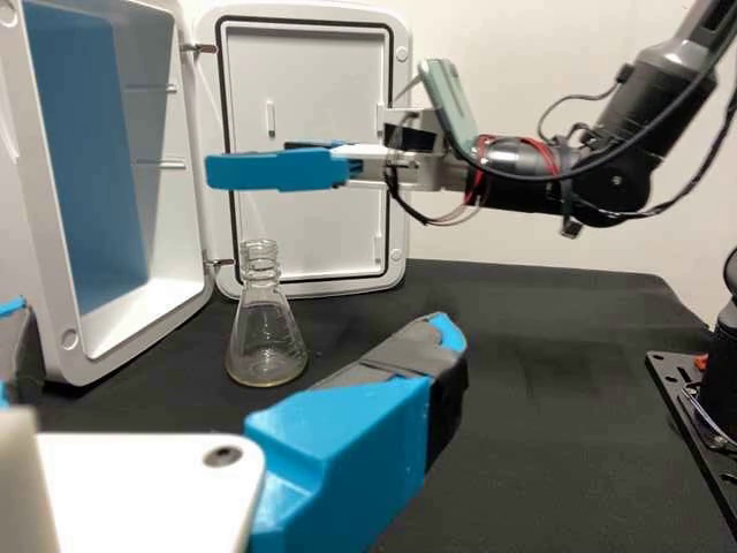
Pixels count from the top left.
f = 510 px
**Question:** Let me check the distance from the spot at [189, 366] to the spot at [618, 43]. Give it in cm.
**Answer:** Roughly 70.0 centimetres.

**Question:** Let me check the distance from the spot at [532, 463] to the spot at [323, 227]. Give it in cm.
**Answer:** Roughly 41.6 centimetres.

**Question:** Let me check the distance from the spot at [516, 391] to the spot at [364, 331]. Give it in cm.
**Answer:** Roughly 19.5 centimetres.

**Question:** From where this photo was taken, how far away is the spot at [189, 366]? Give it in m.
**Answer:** 0.529 metres, roughly.

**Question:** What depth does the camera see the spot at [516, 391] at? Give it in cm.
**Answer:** Roughly 48.6 centimetres.

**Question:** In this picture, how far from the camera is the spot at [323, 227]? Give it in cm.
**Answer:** That's 70.0 centimetres.

